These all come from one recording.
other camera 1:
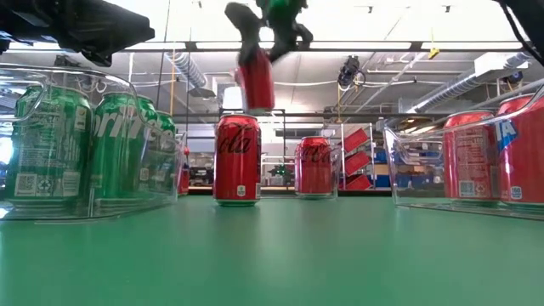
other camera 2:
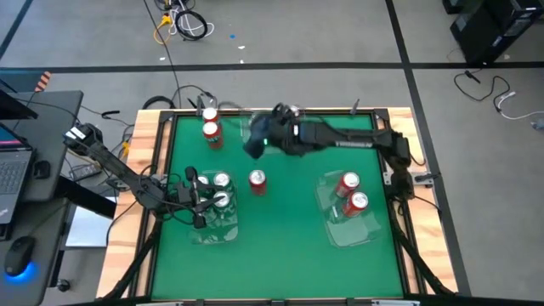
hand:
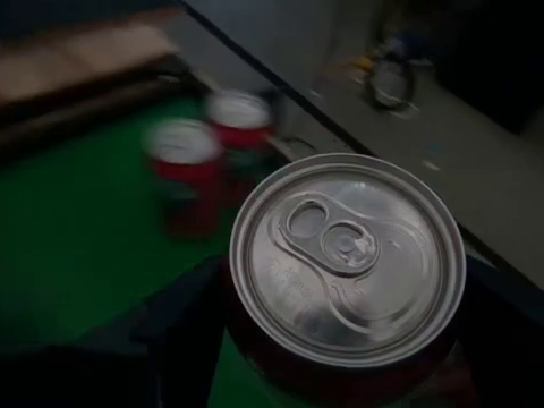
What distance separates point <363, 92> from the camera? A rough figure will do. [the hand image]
around 2.1 meters
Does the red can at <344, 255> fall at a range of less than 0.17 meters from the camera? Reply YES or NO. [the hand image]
YES
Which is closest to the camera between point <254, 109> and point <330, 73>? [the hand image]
point <254, 109>
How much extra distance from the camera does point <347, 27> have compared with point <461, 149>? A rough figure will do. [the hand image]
around 0.6 meters
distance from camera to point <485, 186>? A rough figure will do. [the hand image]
around 1.8 meters
